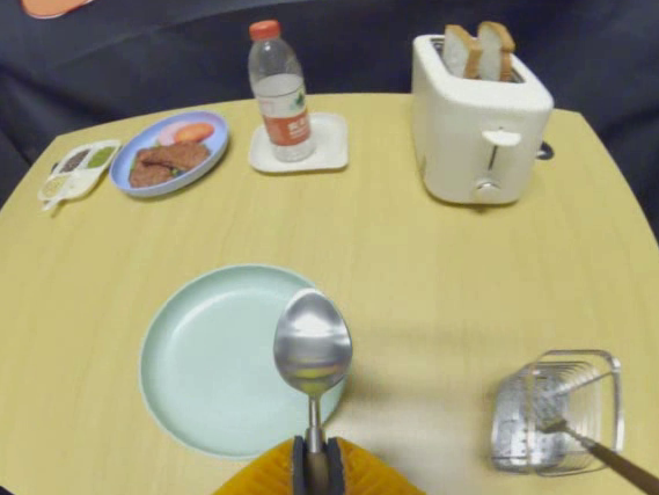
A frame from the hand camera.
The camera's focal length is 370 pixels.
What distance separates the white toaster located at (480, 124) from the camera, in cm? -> The camera is 32.7 centimetres from the white toaster located at (480, 124).
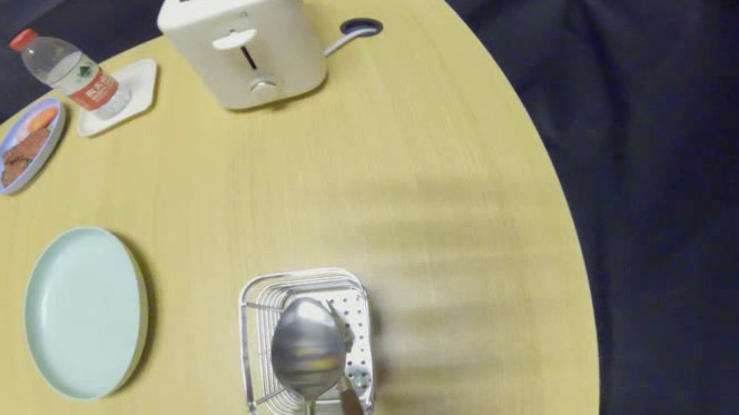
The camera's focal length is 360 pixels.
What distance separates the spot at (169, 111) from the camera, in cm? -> The camera is 40.9 centimetres from the spot at (169, 111).
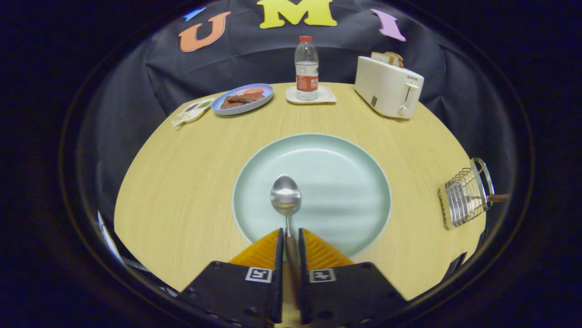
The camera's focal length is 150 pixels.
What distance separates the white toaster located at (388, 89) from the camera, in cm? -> The camera is 24.6 centimetres from the white toaster located at (388, 89).
